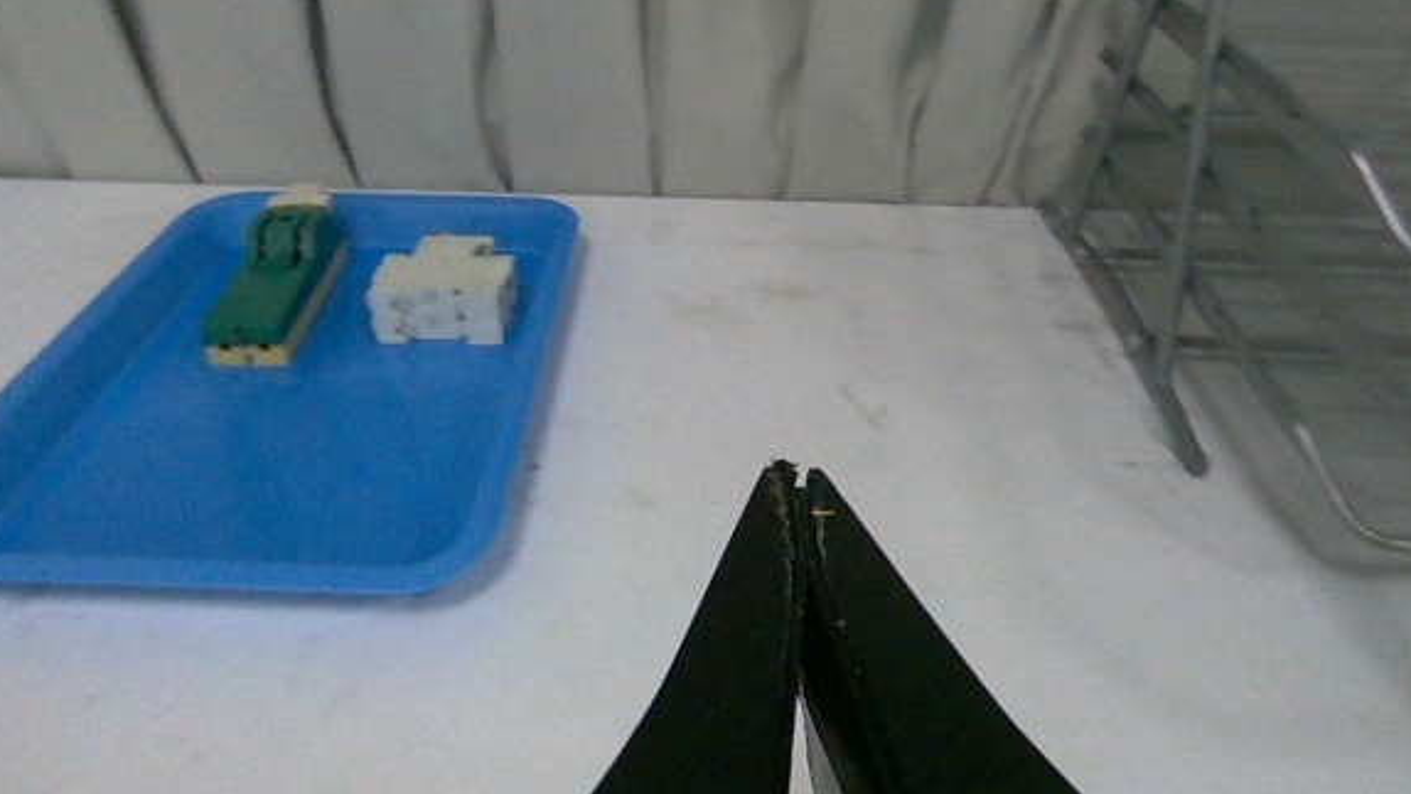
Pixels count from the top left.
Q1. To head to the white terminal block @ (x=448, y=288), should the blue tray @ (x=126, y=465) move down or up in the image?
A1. up

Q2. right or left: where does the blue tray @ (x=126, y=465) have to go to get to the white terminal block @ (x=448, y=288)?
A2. right

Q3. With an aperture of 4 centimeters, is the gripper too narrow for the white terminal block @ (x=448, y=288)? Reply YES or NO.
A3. YES

